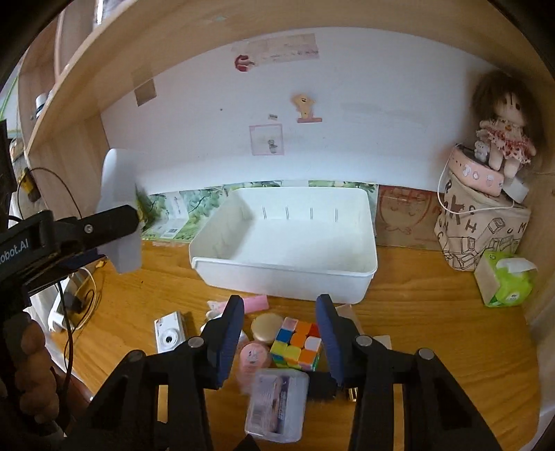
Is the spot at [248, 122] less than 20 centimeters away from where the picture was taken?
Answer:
No.
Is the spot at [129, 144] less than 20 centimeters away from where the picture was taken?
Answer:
No.
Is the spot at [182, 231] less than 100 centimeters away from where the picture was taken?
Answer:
Yes.
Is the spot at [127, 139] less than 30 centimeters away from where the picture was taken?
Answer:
No.
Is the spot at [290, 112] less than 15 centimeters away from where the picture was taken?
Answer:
No.
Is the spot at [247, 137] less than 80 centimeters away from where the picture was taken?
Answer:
Yes.
